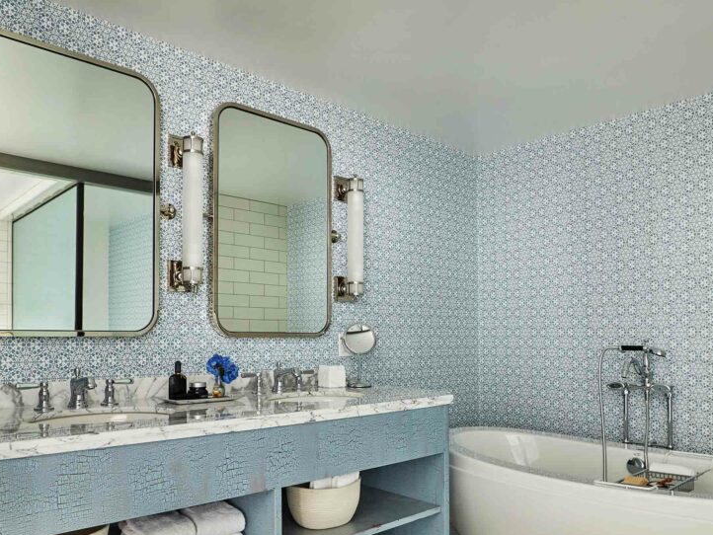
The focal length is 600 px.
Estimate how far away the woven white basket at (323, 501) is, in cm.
221.1
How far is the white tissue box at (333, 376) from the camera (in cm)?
273.4
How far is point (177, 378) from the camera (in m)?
2.213
